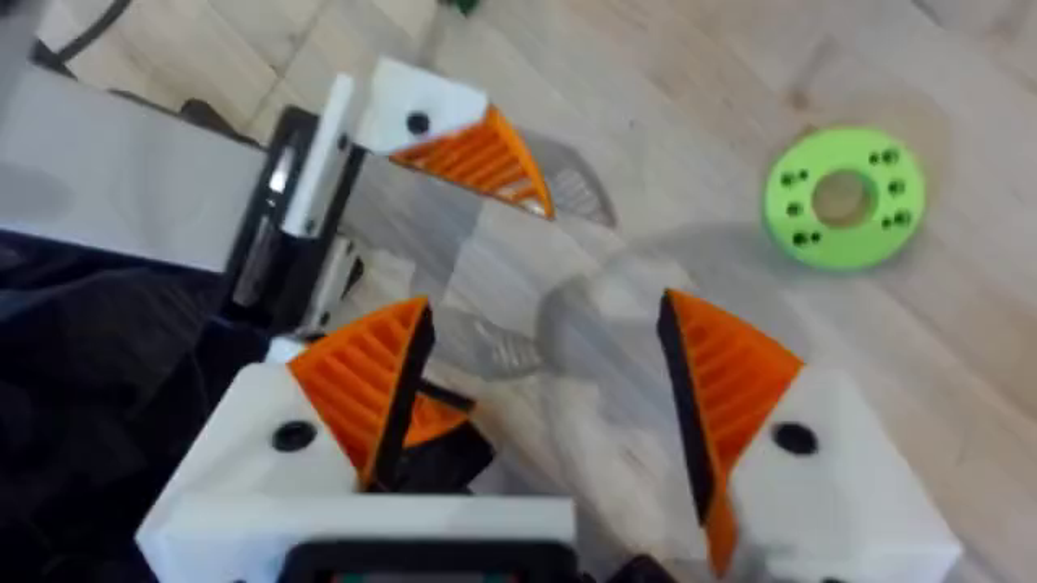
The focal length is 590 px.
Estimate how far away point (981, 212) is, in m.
0.363
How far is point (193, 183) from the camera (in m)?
0.232
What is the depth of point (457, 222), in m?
0.441
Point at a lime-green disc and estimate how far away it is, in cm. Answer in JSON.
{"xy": [854, 151], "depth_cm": 35.8}
